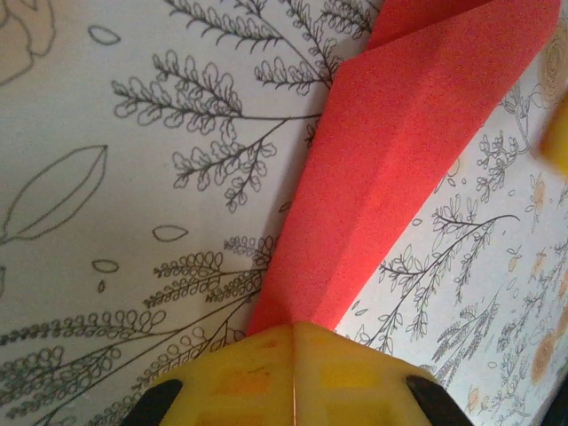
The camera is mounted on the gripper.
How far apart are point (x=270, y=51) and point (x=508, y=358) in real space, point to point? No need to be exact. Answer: About 22 cm.
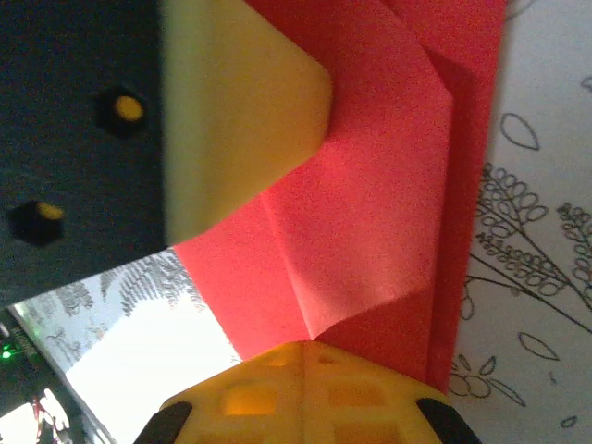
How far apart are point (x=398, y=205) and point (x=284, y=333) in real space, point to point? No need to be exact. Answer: About 5 cm.
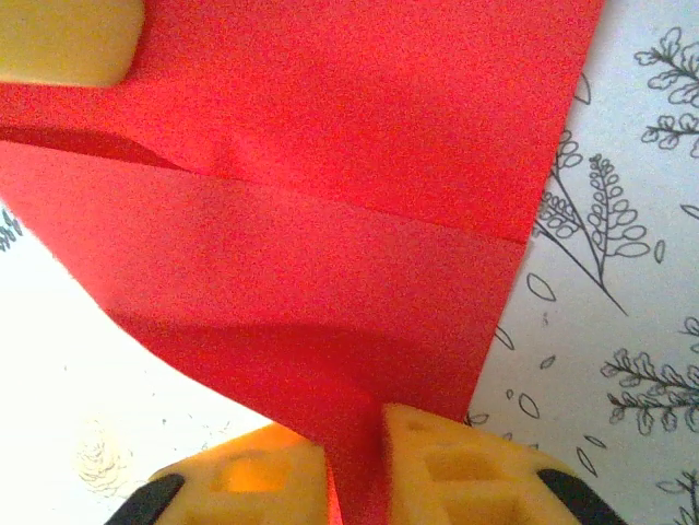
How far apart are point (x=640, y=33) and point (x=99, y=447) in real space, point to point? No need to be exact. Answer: About 17 cm.
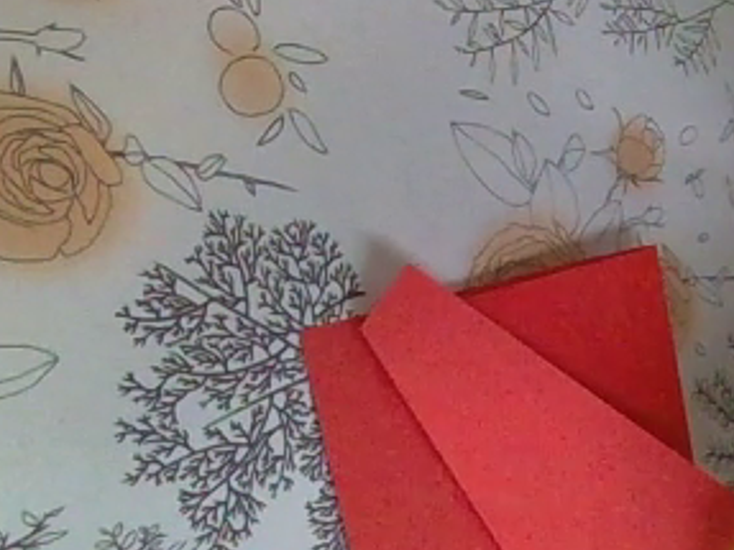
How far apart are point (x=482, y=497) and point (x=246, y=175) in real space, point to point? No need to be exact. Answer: About 8 cm.
